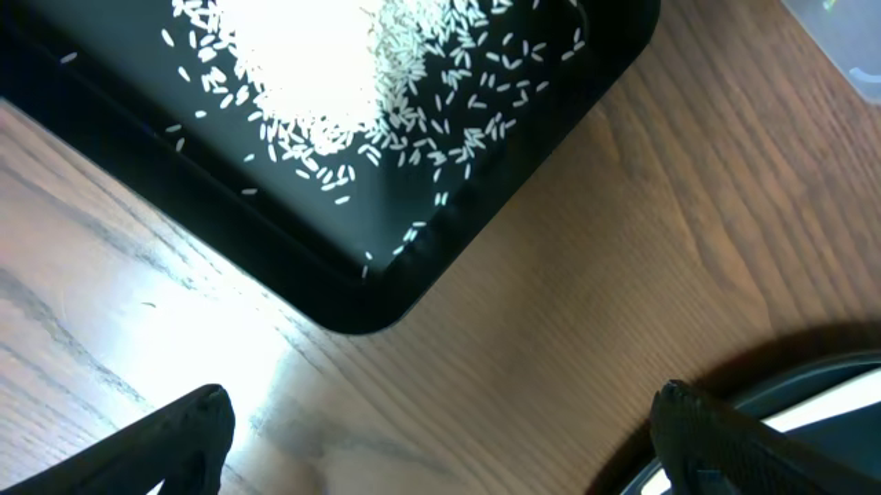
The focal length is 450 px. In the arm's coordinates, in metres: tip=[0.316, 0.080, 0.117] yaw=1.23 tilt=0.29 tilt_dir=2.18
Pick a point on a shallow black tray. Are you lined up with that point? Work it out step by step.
Shallow black tray: at (373, 303)
Spot straight below the gripper: (401, 271)
Gap right in the picture ≈ -0.013 m
Gap up in the picture ≈ -0.014 m
Picture right, in the arm's axes = (cos(yaw), sin(yaw)) = (cos(1.23), sin(1.23)) = (0.334, 0.942)
Picture up, in the arm's axes = (-sin(yaw), cos(yaw)) = (-0.942, 0.334)
Move = gap right × picture right + gap up × picture up = -0.013 × (0.334, 0.942) + (-0.014) × (-0.942, 0.334) = (0.009, -0.017) m
Goal = tip + move = (0.316, 0.080) + (0.009, -0.017) = (0.325, 0.063) m
Distance to move = √(0.009² + (-0.017)²) = 0.019 m
Lined up (within 0.02 m)? 0.019 < 0.02, so yes
